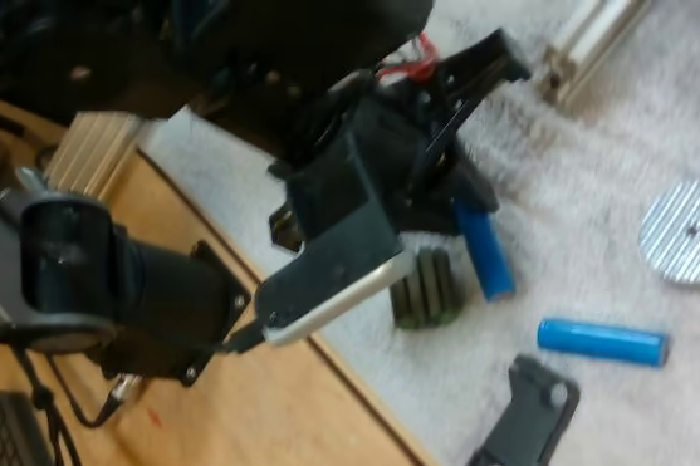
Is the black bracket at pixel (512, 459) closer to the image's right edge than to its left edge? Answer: yes
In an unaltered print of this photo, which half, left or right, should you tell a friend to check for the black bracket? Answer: right
